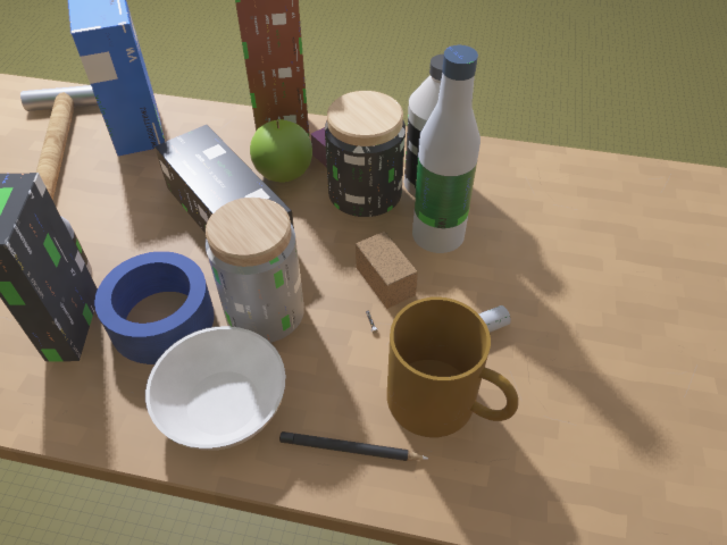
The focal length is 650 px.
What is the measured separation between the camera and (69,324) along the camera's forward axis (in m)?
0.623

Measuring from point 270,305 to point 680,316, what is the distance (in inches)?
16.62

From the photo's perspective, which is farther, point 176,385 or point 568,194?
point 568,194

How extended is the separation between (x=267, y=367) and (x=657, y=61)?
2.458 m

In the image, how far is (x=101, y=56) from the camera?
73.8 centimetres

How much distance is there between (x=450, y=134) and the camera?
0.616 meters

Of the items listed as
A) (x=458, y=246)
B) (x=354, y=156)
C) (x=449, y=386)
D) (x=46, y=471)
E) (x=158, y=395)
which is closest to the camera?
(x=449, y=386)

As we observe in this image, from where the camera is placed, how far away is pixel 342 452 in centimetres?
58.2

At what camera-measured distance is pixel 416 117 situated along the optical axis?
0.707 meters

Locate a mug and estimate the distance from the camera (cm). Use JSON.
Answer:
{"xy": [441, 352], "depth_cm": 62.6}

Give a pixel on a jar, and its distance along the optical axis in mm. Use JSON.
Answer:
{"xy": [365, 152], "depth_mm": 689}

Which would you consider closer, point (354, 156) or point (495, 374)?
point (495, 374)

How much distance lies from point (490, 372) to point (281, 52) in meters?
0.435

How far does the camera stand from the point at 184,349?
0.616m

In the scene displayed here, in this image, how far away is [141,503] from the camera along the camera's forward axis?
1.435 meters

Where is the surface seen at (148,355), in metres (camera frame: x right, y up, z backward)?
(-0.208, -0.081, -0.629)

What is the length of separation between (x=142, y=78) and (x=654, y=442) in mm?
676

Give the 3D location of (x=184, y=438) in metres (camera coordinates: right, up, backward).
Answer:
(-0.156, -0.145, -0.570)

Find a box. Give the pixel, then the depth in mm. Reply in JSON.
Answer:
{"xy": [42, 270], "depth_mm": 570}

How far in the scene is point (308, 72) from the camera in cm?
249.8
